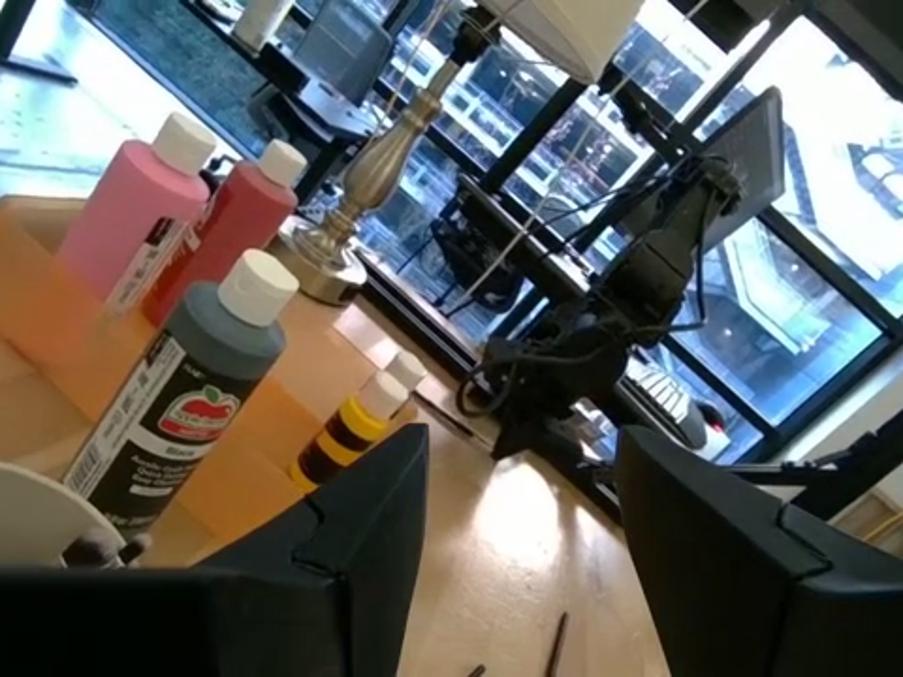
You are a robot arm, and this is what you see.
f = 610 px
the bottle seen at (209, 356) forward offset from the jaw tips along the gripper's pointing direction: 14.1 centimeters
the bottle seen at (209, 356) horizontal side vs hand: left
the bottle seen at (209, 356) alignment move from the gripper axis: 11.8 centimeters to the left and 3.6 centimeters down
